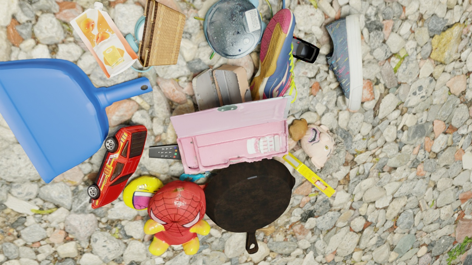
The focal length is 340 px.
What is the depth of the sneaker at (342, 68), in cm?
80.4
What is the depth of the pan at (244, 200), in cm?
85.1
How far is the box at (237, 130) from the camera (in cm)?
68.9
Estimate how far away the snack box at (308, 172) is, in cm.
88.6
